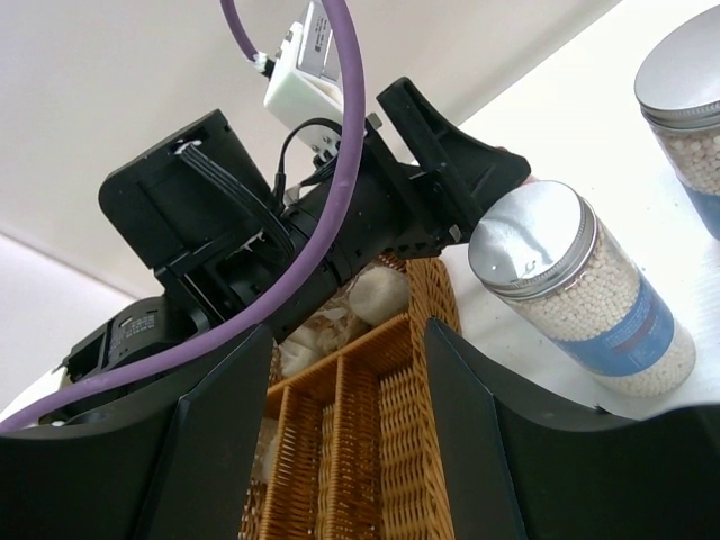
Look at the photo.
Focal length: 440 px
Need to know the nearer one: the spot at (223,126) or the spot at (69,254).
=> The spot at (223,126)
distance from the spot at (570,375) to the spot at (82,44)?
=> 648 millimeters
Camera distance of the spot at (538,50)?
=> 536 millimeters
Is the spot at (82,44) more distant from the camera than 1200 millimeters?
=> No
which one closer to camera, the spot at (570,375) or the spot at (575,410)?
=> The spot at (575,410)
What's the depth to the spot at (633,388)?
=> 256 millimeters
